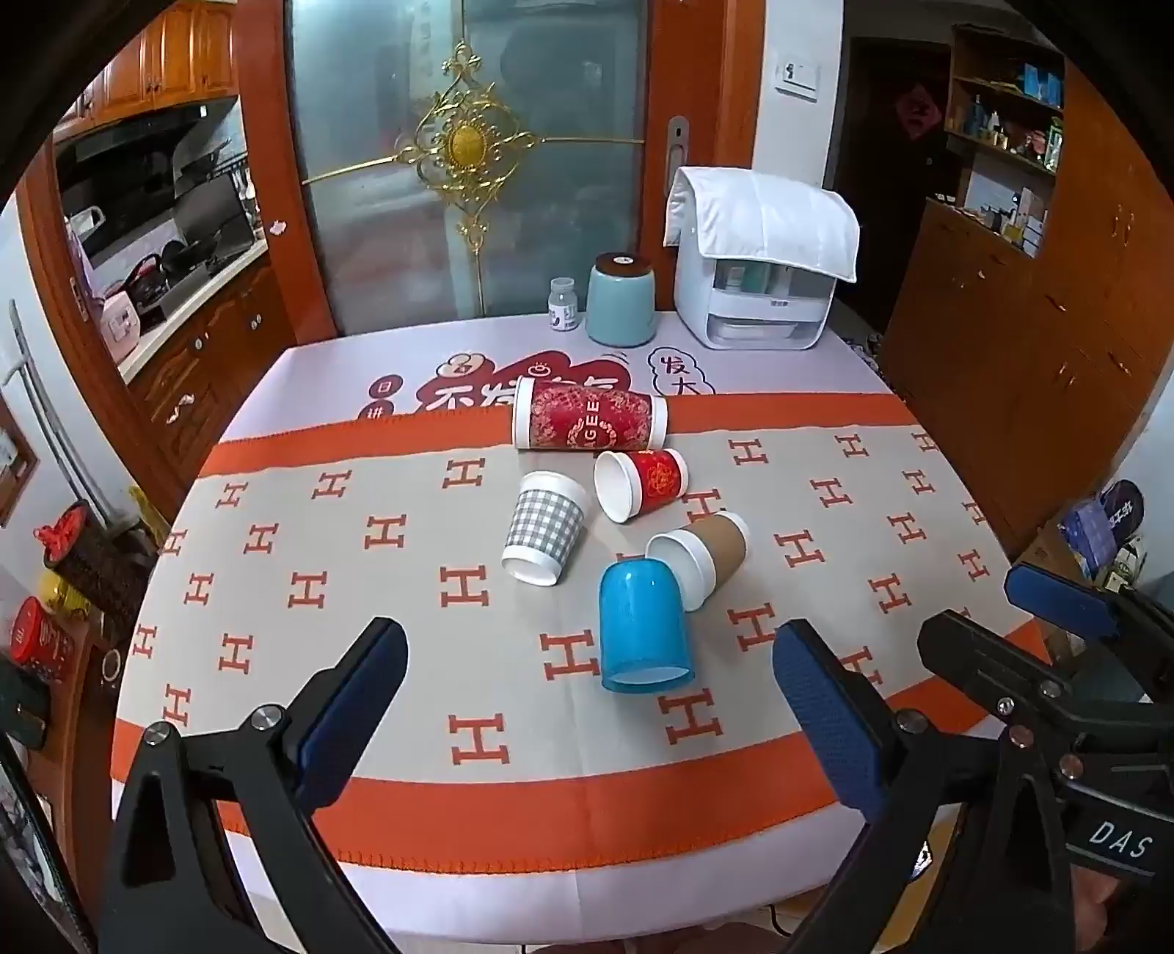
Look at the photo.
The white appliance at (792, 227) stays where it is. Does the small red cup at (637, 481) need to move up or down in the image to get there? up
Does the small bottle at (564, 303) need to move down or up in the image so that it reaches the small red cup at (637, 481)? down
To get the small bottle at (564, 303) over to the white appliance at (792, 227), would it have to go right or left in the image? right
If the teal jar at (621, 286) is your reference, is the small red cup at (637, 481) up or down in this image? down
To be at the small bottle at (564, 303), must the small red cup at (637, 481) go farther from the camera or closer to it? farther
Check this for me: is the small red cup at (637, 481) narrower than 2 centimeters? No.
